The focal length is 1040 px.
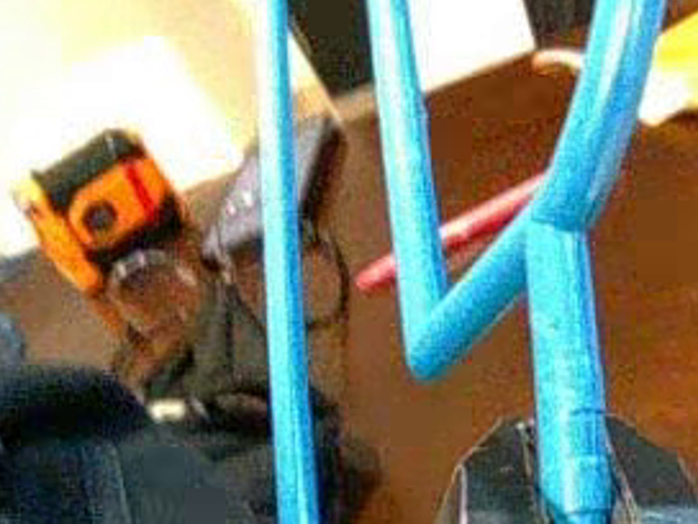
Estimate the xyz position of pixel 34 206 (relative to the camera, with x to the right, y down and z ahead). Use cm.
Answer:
(-19.3, -3.4, 67.4)

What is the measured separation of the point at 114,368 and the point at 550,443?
508 millimetres

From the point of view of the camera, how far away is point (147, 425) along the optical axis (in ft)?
1.094

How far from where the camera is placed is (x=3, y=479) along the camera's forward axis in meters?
0.280

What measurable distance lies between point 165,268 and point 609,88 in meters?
0.592

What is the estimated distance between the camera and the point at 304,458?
0.143 m

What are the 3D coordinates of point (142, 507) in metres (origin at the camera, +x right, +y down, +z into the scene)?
(-0.055, 0.067, 0.287)

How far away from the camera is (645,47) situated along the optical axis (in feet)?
0.293

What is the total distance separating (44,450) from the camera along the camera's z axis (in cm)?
29.8

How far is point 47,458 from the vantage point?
295mm

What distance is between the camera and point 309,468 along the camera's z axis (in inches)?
5.60

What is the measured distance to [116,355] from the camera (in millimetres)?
587

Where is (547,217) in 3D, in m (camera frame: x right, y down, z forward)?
(0.019, -0.004, 0.100)

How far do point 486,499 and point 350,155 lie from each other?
0.591 m

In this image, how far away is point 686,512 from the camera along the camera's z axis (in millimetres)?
82
